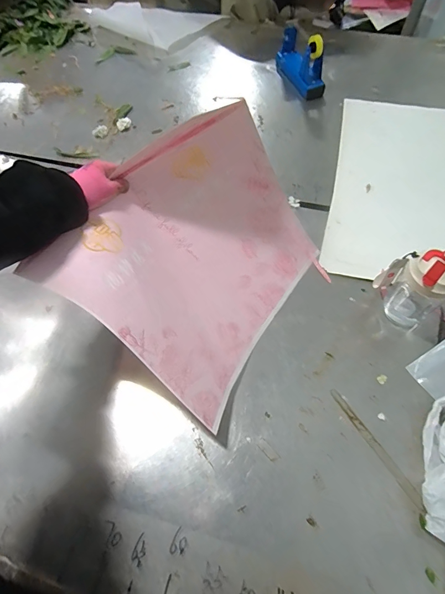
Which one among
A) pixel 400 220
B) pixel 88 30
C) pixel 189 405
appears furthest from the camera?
pixel 88 30

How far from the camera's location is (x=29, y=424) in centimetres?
59.6

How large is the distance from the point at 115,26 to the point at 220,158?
1.04m

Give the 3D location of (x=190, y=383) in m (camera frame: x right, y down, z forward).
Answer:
(-0.048, 0.128, 0.525)

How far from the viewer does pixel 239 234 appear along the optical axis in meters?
0.67

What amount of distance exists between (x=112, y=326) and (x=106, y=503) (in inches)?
11.20

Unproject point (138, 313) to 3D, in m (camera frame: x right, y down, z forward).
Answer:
(-0.118, 0.024, 0.498)

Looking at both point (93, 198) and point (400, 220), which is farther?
point (400, 220)

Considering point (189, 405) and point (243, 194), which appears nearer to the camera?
point (189, 405)

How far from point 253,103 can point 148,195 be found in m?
0.63

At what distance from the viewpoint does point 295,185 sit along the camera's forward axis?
0.87 m

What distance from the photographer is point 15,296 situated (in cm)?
73.3

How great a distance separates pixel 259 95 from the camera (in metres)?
1.06

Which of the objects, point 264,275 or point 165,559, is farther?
point 264,275

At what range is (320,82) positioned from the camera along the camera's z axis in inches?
40.69

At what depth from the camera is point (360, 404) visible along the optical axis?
0.61 metres

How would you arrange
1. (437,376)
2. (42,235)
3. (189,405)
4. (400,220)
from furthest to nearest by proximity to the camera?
(400,220) > (437,376) > (189,405) > (42,235)

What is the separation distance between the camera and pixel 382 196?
0.85 metres

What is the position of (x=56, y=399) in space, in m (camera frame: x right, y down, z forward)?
(-0.289, 0.179, 0.618)

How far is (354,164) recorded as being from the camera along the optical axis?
2.979ft

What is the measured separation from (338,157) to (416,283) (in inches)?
19.04

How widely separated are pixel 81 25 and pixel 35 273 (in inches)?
48.37

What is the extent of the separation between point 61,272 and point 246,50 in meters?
1.20
